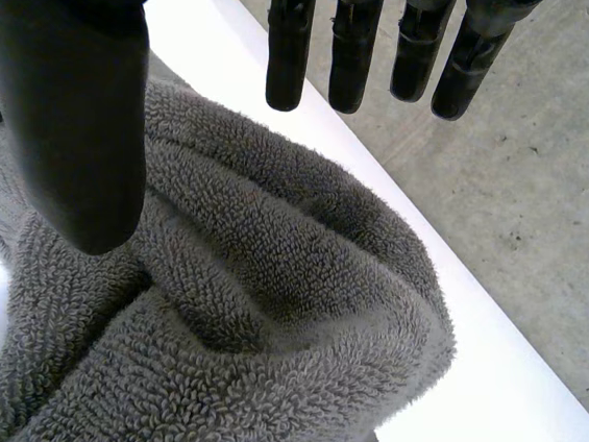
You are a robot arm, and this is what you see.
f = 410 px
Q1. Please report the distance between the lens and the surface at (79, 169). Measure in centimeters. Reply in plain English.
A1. The distance between the lens and the surface at (79, 169) is 6.8 cm.

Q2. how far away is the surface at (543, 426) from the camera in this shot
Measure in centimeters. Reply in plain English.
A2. The z-distance from the camera to the surface at (543, 426) is 41.4 cm.

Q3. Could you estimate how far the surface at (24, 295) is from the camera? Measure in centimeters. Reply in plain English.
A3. Relative to the camera, the surface at (24, 295) sits at a depth of 10.5 cm.

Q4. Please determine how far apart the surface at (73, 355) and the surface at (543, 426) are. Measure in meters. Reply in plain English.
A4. The distance separating the surface at (73, 355) and the surface at (543, 426) is roughly 0.467 m.

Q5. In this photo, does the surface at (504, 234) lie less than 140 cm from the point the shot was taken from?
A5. Yes

